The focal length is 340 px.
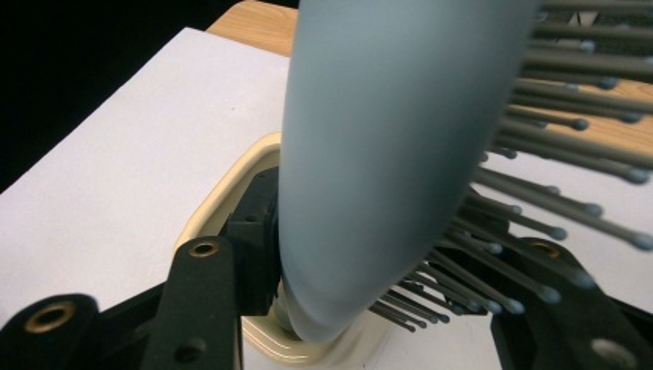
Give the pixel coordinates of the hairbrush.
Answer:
(385, 154)

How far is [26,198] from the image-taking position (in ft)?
1.085

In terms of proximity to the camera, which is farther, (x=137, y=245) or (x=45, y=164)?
(x=45, y=164)

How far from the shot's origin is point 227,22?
0.458 metres

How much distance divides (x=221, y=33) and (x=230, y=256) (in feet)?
1.479

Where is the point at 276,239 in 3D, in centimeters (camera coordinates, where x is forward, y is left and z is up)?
(7.9, 1.2, -1.3)

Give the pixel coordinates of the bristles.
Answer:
(539, 191)

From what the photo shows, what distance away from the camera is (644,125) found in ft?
0.848

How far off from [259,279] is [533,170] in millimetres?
233

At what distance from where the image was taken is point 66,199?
31.9cm

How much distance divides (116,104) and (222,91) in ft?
0.440

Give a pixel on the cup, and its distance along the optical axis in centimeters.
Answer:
(231,185), 15.3 centimeters

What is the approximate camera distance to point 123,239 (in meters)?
0.280

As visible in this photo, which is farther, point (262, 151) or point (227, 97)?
point (227, 97)

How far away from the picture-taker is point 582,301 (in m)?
0.056

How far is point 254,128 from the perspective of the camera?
1.037ft

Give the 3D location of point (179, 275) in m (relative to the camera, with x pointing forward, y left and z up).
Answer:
(0.062, 0.027, -0.017)

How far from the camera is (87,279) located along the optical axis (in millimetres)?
268

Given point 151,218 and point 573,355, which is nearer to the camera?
point 573,355

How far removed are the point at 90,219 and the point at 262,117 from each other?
181mm
